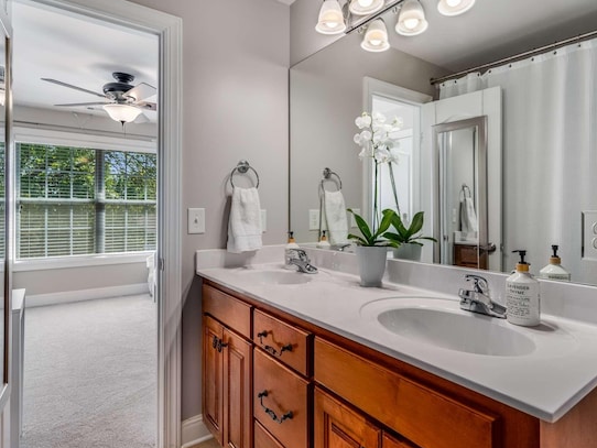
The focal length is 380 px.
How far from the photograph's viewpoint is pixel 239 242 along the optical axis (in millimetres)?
1985

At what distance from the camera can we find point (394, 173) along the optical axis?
5.47 ft

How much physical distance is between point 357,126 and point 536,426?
1.49 meters

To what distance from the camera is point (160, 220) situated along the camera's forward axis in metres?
1.88

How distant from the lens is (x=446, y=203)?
4.69 ft

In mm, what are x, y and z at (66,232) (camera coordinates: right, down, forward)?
(-2971, 105, 5018)

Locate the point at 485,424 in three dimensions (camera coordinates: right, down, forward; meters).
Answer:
(0.34, 0.37, 0.69)

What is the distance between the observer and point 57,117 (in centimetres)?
484

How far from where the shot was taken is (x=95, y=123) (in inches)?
200

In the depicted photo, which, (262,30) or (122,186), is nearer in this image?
(262,30)

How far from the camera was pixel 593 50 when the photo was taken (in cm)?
103

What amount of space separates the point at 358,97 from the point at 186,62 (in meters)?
0.88

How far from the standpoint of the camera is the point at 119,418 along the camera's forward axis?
2.23m

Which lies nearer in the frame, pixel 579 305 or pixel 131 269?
pixel 579 305

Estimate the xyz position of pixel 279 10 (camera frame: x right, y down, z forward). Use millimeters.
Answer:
(-113, -1274, 2217)

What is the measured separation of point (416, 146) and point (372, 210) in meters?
0.38

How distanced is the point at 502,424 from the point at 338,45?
1819mm

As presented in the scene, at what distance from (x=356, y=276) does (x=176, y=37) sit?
146cm

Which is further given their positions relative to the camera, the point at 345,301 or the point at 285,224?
the point at 285,224

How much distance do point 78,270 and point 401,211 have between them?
4737mm

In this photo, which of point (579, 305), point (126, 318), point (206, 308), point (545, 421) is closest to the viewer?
point (545, 421)

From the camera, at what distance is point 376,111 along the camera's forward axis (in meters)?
1.75

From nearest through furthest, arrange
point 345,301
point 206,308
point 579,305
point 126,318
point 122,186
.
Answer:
point 579,305 → point 345,301 → point 206,308 → point 126,318 → point 122,186
